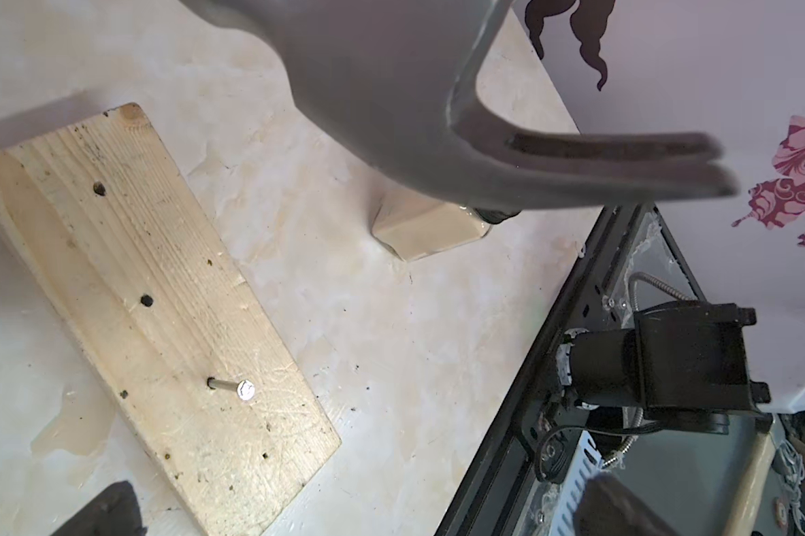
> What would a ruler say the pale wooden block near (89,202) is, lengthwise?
about 20.0 cm
